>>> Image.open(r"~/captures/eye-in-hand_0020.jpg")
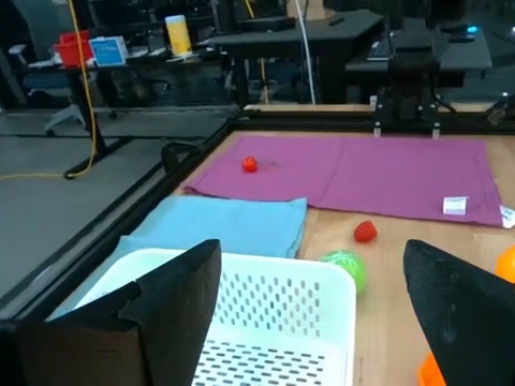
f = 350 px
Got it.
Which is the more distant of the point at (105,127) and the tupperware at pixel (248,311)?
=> The point at (105,127).
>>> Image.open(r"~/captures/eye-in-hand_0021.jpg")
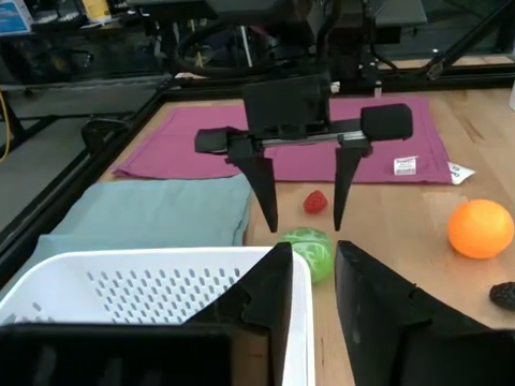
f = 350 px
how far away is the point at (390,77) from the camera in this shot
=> 24.5 in.
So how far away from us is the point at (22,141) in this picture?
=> 105.7 in.
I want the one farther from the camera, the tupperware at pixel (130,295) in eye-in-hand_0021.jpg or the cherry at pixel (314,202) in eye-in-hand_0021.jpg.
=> The cherry.
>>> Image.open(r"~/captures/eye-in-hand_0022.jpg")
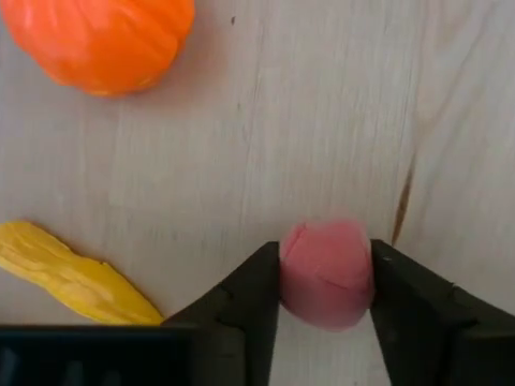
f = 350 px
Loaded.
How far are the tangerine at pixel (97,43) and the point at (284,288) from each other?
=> 3.1 in.
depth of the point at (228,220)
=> 4.5 in.
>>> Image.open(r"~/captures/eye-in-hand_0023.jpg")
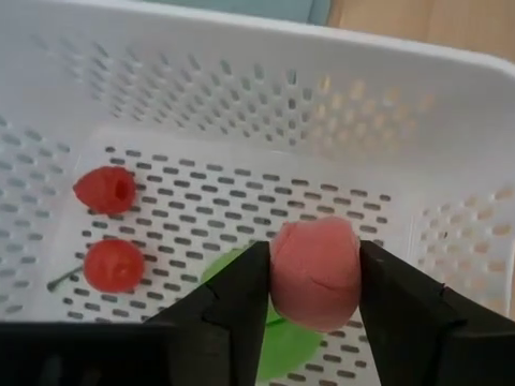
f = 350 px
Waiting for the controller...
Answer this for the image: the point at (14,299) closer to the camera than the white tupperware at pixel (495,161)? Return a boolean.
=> False
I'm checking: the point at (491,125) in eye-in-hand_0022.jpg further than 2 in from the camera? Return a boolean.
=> True
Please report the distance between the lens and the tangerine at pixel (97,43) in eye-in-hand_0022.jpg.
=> 3.5 in.
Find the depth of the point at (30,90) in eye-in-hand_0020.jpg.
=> 163.3 in.
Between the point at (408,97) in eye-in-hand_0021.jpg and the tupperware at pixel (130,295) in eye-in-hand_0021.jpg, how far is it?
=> 21.3 in.
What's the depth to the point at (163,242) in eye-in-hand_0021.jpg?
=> 14.9 in.
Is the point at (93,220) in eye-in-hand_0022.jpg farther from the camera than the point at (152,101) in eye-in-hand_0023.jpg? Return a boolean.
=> False
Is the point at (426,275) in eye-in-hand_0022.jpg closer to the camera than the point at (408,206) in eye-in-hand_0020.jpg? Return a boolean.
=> True
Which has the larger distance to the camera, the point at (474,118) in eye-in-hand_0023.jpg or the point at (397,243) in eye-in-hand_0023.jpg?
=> The point at (397,243) in eye-in-hand_0023.jpg.
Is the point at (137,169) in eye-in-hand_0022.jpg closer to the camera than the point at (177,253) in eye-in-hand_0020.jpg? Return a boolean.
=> True
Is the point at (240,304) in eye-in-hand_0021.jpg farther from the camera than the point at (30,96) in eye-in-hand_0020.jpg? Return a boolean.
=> False
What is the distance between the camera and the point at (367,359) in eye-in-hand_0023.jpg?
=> 5.9 in.
